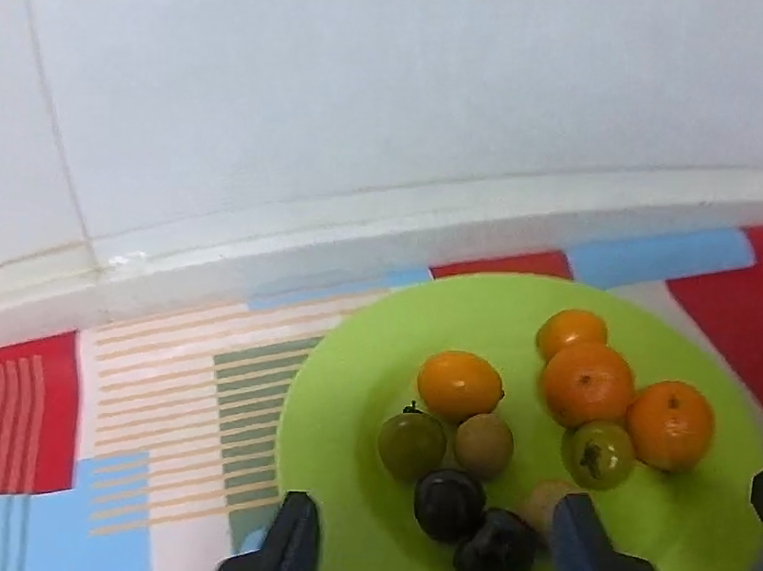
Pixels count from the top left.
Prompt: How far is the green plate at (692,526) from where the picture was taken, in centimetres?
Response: 22.0

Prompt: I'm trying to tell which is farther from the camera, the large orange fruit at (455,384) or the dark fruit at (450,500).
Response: large orange fruit

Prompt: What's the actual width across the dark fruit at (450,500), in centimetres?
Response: 2.7

